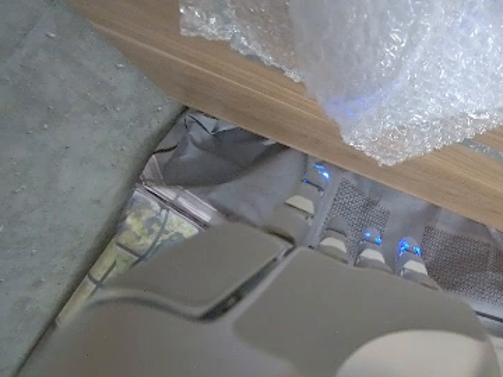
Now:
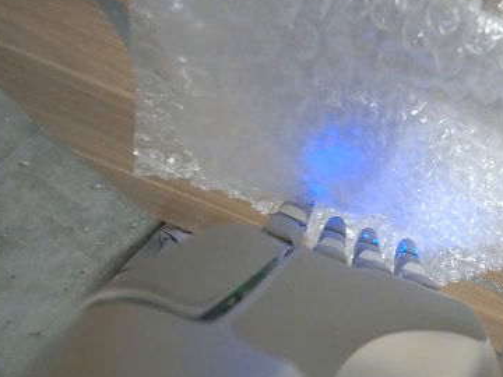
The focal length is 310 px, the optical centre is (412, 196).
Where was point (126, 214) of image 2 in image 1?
[150, 97]
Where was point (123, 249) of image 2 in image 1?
[154, 131]
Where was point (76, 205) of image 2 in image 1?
[105, 84]
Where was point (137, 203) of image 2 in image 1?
[159, 85]
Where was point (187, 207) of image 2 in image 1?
[210, 86]
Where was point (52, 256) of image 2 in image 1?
[94, 131]
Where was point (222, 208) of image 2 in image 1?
[244, 85]
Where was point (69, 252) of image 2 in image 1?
[108, 129]
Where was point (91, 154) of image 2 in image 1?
[110, 27]
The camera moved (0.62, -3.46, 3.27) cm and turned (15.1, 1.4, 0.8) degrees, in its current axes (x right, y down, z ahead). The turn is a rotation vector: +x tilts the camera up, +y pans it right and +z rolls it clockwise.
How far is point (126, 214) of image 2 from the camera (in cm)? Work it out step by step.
Match in image 1: (150, 97)
Lens distortion: small, but non-square pixels can throw off triangulation
Estimated depth: about 49.1 cm
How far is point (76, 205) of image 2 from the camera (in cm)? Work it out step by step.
Match in image 1: (105, 84)
Lens distortion: small, but non-square pixels can throw off triangulation
Estimated depth: about 41.8 cm
